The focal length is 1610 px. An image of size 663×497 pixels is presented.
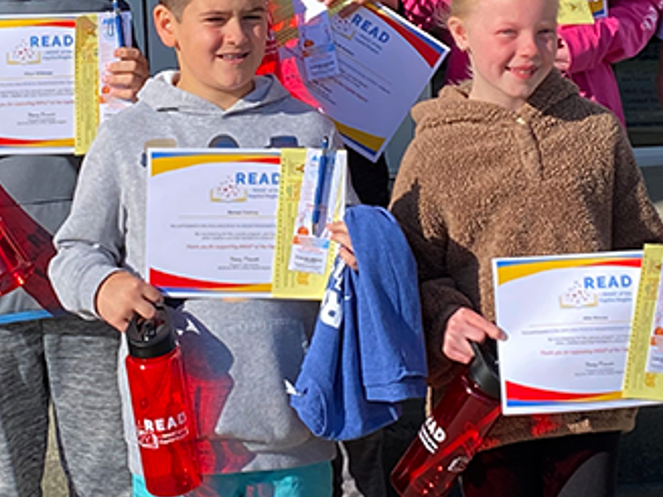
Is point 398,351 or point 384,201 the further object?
point 384,201

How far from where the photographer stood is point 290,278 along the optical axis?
285 centimetres

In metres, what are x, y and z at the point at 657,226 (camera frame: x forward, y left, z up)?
(3.02, -0.60, 0.04)

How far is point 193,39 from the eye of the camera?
112 inches

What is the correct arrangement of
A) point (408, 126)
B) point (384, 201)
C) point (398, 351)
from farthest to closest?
point (408, 126) → point (384, 201) → point (398, 351)

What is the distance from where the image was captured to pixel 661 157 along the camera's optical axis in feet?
24.1

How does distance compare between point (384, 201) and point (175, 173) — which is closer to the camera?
point (175, 173)

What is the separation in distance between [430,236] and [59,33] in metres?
0.81

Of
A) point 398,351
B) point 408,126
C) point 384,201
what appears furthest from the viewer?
point 408,126

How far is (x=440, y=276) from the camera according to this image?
295cm

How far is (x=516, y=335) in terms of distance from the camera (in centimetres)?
284

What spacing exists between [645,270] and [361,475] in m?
0.87

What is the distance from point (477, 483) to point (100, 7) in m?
1.19

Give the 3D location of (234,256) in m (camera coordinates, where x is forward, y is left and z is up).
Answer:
(2.82, 0.17, -0.01)

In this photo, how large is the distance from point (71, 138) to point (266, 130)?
1.45 feet

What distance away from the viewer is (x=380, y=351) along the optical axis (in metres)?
2.77

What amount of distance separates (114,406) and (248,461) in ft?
1.41

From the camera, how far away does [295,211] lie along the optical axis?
283 centimetres

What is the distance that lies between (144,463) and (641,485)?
167 cm

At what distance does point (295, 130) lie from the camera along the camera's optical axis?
2917mm

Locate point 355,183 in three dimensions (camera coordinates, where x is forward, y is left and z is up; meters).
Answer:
(3.36, -0.05, 0.14)

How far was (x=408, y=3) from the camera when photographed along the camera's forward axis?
3361 millimetres

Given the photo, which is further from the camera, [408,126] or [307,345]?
[408,126]
